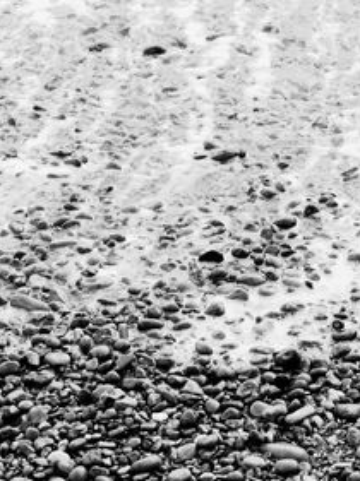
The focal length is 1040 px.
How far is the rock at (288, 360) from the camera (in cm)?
603.1
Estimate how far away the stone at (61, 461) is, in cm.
528.1
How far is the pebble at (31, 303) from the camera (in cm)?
657.8
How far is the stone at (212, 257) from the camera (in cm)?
705.9
